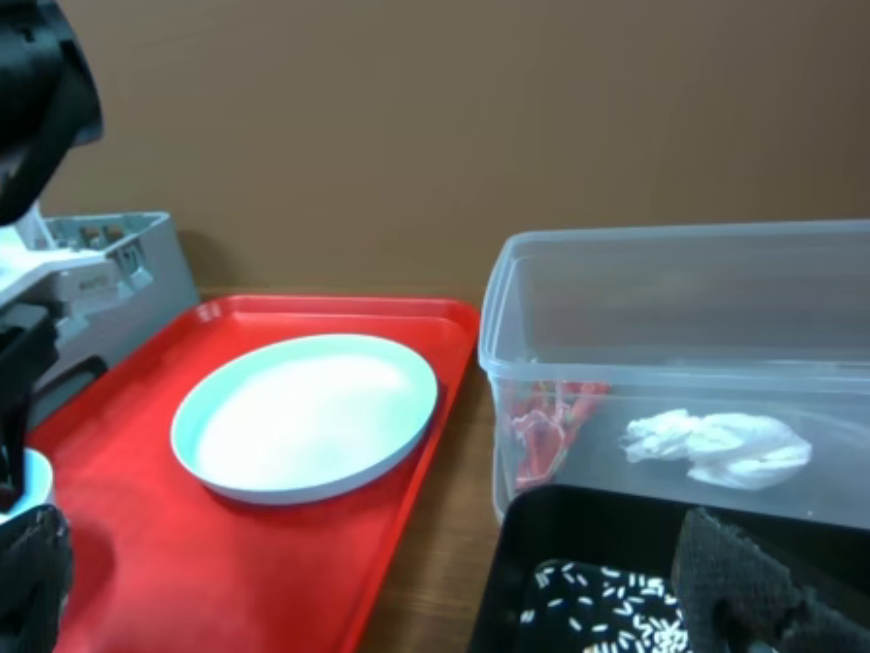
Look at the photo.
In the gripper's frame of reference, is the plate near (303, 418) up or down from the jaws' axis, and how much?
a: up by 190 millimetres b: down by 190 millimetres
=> b
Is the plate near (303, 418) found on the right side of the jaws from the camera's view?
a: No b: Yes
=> a
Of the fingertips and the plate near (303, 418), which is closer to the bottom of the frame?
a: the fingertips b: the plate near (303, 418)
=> a
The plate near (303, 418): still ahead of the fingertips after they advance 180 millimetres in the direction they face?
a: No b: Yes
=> b
